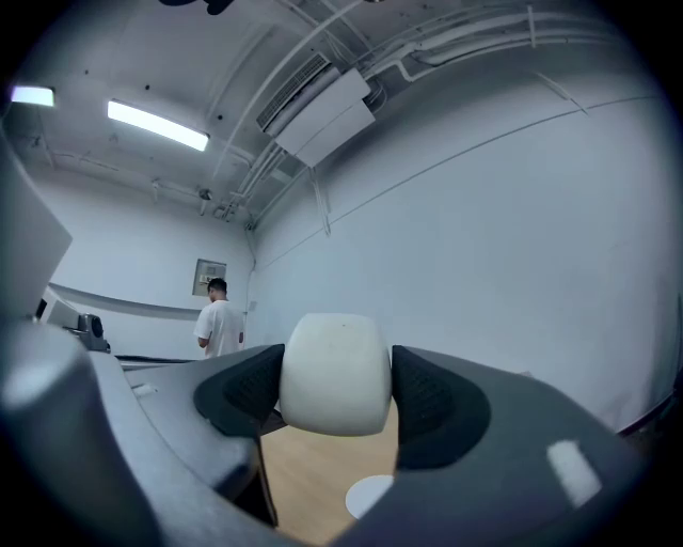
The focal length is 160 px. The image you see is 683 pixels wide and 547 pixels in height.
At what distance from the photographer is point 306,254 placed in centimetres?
159.9

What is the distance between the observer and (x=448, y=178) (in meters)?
0.852

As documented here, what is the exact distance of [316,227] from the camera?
1.579 m

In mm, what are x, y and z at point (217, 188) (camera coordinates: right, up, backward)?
(-1729, 1135, -1799)

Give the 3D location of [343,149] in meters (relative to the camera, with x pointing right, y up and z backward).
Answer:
(0.030, 1.375, -1.595)

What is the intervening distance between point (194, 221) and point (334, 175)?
2.187 metres

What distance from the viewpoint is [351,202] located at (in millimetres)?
1354

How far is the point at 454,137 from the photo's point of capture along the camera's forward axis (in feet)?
2.743

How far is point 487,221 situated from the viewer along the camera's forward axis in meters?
0.685

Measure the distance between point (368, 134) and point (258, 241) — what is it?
220.0cm

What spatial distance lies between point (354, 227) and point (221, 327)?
4.591 ft

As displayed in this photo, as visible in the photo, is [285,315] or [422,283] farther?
[285,315]

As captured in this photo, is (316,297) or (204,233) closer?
(316,297)

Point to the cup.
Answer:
(333, 368)

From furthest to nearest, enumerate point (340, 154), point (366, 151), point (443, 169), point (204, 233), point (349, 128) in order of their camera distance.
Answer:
point (204, 233) > point (340, 154) > point (366, 151) > point (349, 128) > point (443, 169)

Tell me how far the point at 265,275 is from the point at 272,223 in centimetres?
77.6

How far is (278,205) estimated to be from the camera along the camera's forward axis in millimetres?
2194

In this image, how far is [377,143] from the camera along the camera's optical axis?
1293 mm
